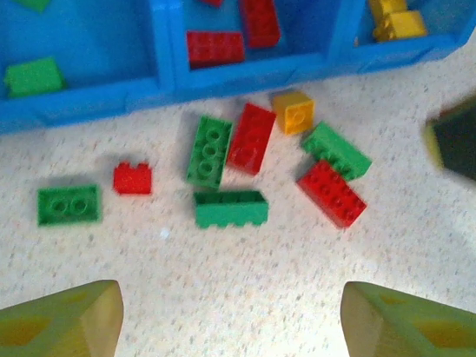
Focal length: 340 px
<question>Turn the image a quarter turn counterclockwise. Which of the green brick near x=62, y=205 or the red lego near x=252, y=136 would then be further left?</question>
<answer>The red lego.</answer>
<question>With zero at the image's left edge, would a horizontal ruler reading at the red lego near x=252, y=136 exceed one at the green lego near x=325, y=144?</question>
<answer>No.</answer>
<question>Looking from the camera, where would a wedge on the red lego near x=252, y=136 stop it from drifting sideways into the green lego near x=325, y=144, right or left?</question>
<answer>Right.</answer>
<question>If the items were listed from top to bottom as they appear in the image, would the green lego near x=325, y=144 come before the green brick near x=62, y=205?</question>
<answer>Yes.</answer>
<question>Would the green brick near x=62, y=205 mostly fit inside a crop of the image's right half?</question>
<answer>No.</answer>
